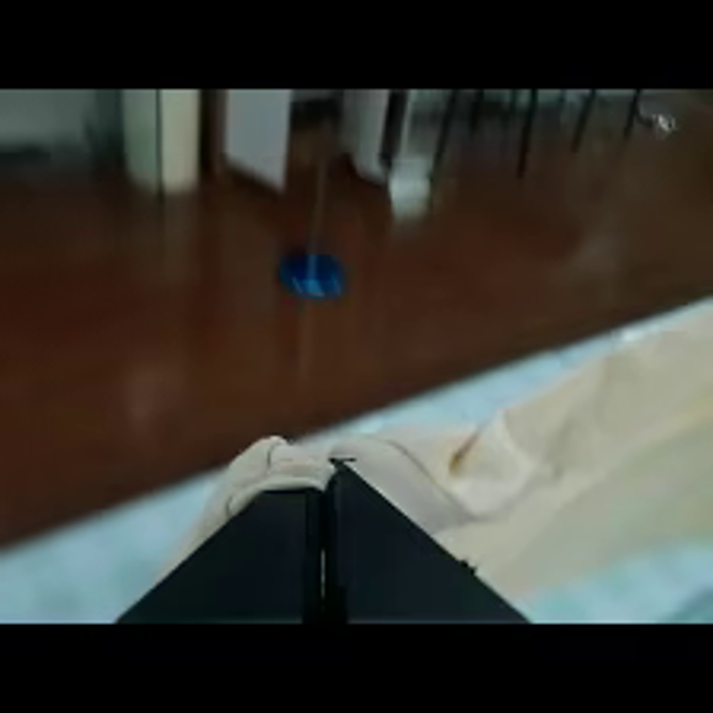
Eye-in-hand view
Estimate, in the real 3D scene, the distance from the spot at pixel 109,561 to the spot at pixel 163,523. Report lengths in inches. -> About 2.6in, straight-line.
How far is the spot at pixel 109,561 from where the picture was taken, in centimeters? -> About 73.1cm.
